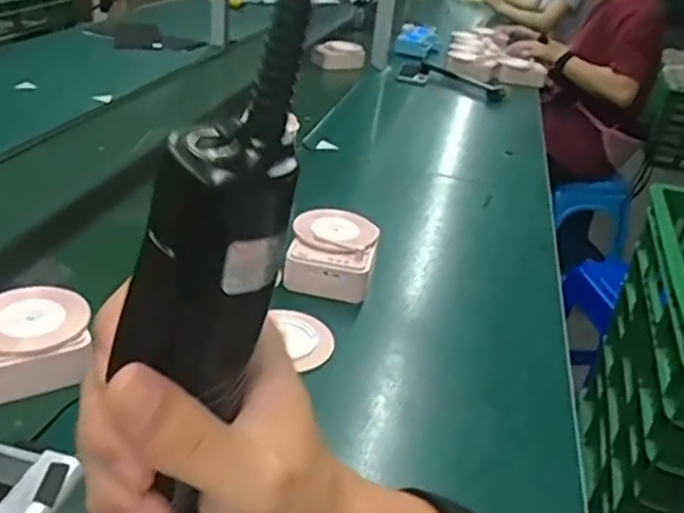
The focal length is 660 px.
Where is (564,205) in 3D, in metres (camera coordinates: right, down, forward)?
(0.620, -0.142, 1.834)

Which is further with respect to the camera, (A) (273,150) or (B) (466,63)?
(B) (466,63)

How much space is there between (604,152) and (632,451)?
3.739ft

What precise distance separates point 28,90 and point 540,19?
1784mm

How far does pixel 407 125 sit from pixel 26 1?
1023 mm

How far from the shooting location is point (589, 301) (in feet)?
4.550

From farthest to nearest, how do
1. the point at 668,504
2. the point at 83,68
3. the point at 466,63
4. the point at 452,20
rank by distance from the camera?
the point at 452,20 > the point at 466,63 > the point at 83,68 > the point at 668,504

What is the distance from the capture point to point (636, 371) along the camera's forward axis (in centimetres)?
83.9

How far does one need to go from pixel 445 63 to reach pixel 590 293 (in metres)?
0.649

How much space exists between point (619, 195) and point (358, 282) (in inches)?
49.31

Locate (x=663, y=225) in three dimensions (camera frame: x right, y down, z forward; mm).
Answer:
(415, -40, 854)

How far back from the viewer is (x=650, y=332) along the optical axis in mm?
819

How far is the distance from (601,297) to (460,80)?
1.928 ft

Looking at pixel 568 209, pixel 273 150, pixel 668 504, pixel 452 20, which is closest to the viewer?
pixel 273 150

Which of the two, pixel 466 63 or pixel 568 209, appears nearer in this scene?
pixel 466 63

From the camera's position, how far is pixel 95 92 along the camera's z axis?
1197 millimetres

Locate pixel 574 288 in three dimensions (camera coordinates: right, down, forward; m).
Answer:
(0.503, 0.069, 1.422)

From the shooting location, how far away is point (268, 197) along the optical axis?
18.2 centimetres

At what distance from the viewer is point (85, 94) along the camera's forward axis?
1.200m

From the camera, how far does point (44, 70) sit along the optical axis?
131.8cm

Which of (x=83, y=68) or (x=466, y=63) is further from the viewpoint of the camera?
(x=466, y=63)

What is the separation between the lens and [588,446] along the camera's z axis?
1.006 metres

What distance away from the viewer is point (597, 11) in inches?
63.65
